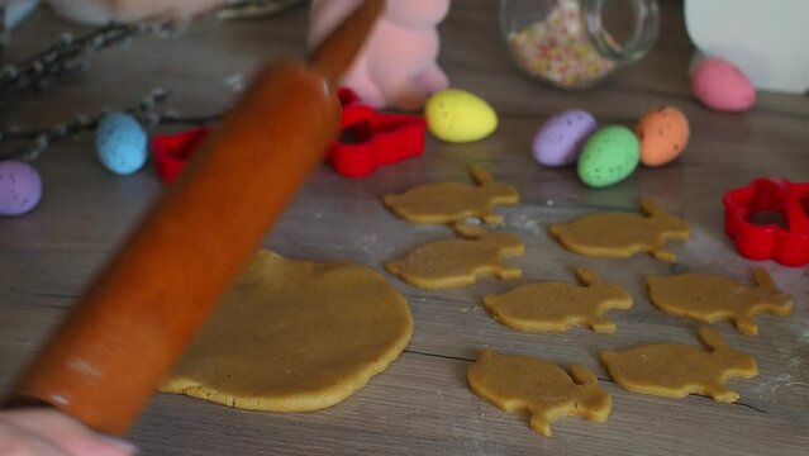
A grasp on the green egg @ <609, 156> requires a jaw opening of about 3 cm.
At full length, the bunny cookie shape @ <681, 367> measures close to 7 cm.
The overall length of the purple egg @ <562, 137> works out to 4 cm.
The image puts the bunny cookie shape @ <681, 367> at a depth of 77 cm.
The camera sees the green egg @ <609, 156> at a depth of 89 cm.
